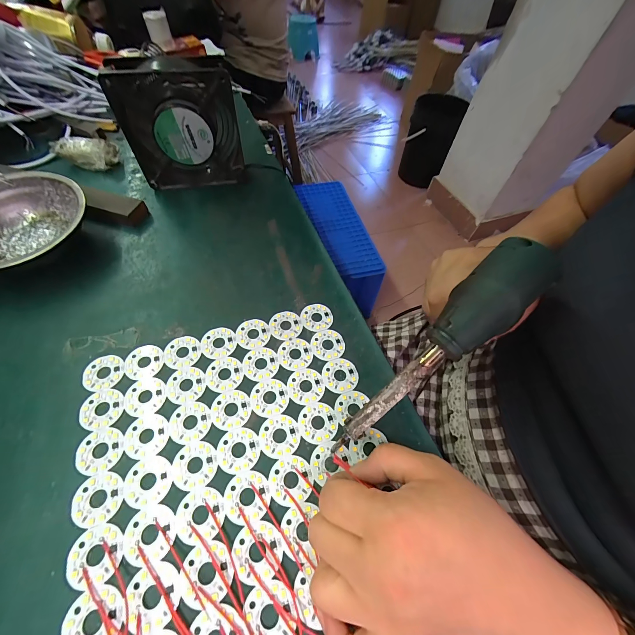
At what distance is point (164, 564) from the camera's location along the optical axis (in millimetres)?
175

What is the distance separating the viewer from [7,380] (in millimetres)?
230

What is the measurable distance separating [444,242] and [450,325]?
1493mm

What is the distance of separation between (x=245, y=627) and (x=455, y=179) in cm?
173.4

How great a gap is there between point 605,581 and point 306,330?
307mm

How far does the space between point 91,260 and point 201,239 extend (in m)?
0.112

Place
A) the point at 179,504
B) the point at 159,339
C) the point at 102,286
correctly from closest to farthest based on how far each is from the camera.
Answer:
the point at 179,504 < the point at 159,339 < the point at 102,286

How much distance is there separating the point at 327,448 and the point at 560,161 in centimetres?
160.4

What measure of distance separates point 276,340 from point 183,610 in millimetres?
181

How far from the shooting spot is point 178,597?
16.8 cm

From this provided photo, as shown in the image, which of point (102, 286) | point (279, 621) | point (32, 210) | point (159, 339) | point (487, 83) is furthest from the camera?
point (487, 83)

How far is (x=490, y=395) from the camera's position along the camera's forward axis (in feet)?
0.946

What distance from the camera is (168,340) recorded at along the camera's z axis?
0.256m

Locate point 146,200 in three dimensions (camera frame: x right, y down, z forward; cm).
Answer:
(-21.4, -14.6, 35.9)

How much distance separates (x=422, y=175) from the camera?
1.631 metres

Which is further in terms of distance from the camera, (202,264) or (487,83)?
(487,83)

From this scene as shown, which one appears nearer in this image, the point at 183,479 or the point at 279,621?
the point at 279,621

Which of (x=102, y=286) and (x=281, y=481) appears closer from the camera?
(x=281, y=481)

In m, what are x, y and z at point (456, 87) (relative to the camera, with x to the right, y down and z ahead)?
(0.760, -1.259, 1.575)

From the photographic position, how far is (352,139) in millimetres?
2014

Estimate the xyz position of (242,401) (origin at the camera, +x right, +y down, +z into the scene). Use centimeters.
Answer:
(-6.0, 6.7, 23.0)

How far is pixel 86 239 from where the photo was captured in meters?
0.320

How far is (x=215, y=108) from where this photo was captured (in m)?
0.316
